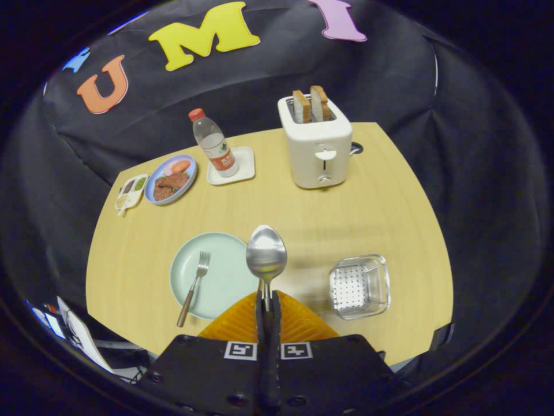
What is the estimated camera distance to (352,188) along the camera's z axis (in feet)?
1.346

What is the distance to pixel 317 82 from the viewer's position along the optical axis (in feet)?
1.669

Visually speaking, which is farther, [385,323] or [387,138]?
[387,138]

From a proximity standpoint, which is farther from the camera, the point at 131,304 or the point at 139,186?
the point at 139,186

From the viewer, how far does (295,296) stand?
0.298 m

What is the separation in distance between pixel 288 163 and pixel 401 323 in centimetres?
51.2

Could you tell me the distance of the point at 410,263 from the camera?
28.4 cm

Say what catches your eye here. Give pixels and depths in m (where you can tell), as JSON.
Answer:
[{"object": "spoon", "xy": [266, 258]}, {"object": "wire holder", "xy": [360, 286]}, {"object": "fork", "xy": [194, 287], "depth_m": 0.307}, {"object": "plate", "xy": [220, 271], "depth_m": 0.343}, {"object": "table", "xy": [370, 202], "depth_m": 0.382}]

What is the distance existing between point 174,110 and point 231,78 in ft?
0.869

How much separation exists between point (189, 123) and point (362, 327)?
0.895 m

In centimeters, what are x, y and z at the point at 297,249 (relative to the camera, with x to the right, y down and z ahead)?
(4.0, 9.2, 35.2)

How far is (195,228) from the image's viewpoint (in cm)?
41.7

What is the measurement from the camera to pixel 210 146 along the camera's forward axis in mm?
379

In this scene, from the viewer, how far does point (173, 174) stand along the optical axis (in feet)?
1.662

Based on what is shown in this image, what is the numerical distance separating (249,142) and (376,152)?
400 millimetres

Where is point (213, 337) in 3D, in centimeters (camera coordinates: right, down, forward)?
(-3.2, 7.6, 6.9)

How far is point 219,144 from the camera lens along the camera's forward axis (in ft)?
1.267

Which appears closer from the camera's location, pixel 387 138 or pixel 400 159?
pixel 400 159
